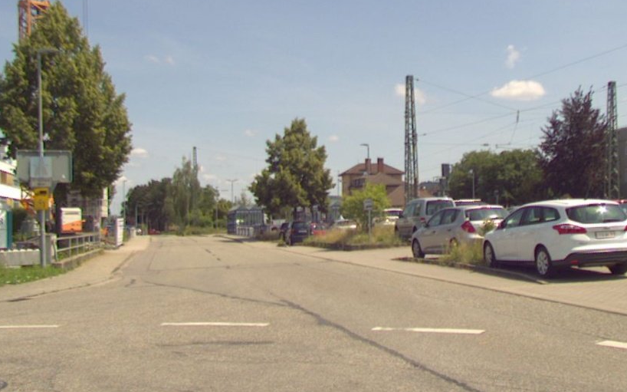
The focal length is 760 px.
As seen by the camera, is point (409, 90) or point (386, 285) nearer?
point (386, 285)

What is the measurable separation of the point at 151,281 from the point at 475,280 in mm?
9416

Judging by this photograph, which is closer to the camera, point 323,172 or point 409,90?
point 409,90

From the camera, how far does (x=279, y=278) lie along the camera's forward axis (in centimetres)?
1971

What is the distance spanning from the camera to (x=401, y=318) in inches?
436

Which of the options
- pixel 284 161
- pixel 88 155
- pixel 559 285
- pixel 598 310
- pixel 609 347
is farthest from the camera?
pixel 284 161

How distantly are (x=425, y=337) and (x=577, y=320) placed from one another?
7.36 feet

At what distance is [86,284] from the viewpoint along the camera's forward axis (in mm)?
20244

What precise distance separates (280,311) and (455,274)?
240 inches

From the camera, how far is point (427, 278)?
676 inches

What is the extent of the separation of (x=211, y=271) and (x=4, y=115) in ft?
52.2

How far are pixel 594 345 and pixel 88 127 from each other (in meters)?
29.9

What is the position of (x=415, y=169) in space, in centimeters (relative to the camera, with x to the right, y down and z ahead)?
(712, -178, 5342)

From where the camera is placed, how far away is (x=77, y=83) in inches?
1364

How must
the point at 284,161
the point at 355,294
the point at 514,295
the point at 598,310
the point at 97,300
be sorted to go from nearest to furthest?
the point at 598,310
the point at 514,295
the point at 355,294
the point at 97,300
the point at 284,161

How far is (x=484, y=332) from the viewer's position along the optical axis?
30.7 ft

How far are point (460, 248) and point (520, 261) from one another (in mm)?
3237

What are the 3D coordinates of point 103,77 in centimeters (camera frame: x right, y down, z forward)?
(-1003, -552, 3703)

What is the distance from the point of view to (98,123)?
35.6m

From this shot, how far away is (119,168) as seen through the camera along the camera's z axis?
35.7 metres

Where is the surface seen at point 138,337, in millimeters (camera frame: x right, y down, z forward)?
(-2222, 1750, 9721)

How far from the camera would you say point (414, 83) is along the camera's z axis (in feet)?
177
